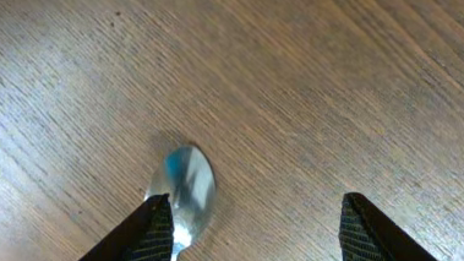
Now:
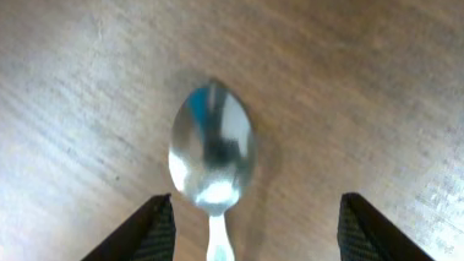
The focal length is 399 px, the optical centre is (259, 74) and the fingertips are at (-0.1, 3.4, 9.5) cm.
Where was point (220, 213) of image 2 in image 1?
[176, 252]
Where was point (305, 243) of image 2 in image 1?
out of view
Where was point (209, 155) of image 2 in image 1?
[178, 202]
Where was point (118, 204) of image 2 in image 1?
[73, 237]
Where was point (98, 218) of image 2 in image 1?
[47, 250]
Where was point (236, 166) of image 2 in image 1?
[195, 214]
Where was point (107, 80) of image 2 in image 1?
[98, 126]
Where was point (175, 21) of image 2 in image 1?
[173, 93]
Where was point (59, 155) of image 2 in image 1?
[27, 183]
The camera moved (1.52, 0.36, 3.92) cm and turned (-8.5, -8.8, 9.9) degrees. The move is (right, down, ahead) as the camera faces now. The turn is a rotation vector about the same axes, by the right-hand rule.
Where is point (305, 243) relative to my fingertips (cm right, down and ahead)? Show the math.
Same point in image 1: out of view, so can't triangulate
Depth: about 14.9 cm
Right of the camera = (x - centre x) * depth / focal length = (305 - 259) * 14.9 / 399 = 1.7 cm
Down from the camera = (y - centre y) * depth / focal length = (243 - 74) * 14.9 / 399 = 6.3 cm
Offset = (right, down, depth) - fingertips = (1.7, 6.3, 14.9) - (-0.1, 3.4, 9.5) = (1.8, 2.9, 5.4) cm
Would closing now pinch that exact spot? no
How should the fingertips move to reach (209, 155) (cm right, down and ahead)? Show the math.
Same point in image 1: (178, 202)
Lens distortion: small
Without the rotation = (178, 202) rotated by (8.5, 8.8, -9.9) degrees = (259, 144)
Shift in x = 259 - 209 = 50 px
Pixels from centre = 259 - 259 = 0 px
Depth = (focal length * move right - pixels from centre * move ahead) / shift = (399 * 1.52 - 0 * 3.92) / 50 = (606.48 - 0) / 50 = 606.48 / 50 = 12.1 cm
Right of the camera = (x - centre x) * depth / focal length = (209 - 259) * 12.1 / 399 = -1.5 cm
Down from the camera = (y - centre y) * depth / focal length = (155 - 74) * 12.1 / 399 = 2.5 cm
Offset = (right, down, depth) - fingertips = (-1.5, 2.5, 12.1) - (-0.1, 3.4, 9.5) = (-1.4, -0.9, 2.6) cm
Would closing now pinch that exact spot? no
